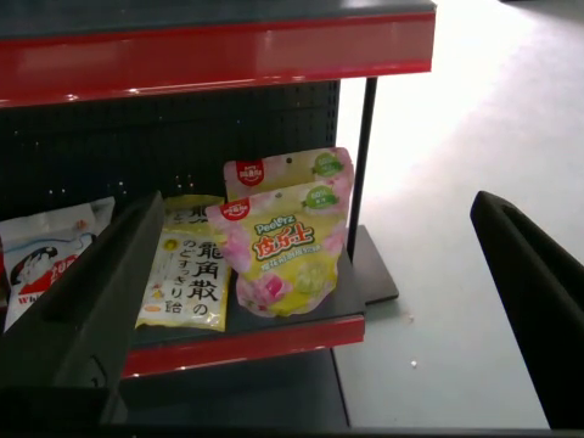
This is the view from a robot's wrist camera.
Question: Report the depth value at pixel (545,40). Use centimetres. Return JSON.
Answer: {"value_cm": 221.6}

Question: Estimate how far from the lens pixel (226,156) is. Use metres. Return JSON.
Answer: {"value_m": 0.732}

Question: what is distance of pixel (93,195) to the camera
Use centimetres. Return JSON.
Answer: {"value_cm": 73.5}

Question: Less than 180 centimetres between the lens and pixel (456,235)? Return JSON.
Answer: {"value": true}

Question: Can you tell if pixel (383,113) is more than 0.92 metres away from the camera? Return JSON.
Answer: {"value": true}

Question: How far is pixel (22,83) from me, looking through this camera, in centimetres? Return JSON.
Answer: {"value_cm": 25.4}

